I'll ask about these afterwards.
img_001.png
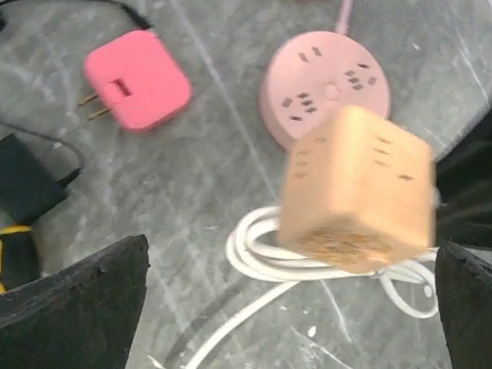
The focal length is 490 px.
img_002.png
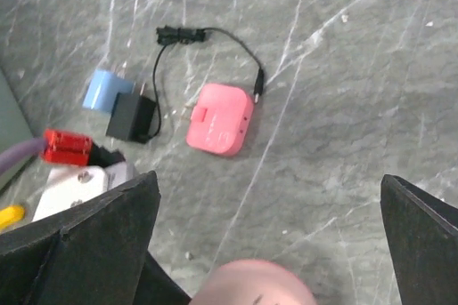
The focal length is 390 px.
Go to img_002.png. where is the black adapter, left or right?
left
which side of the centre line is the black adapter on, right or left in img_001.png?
left
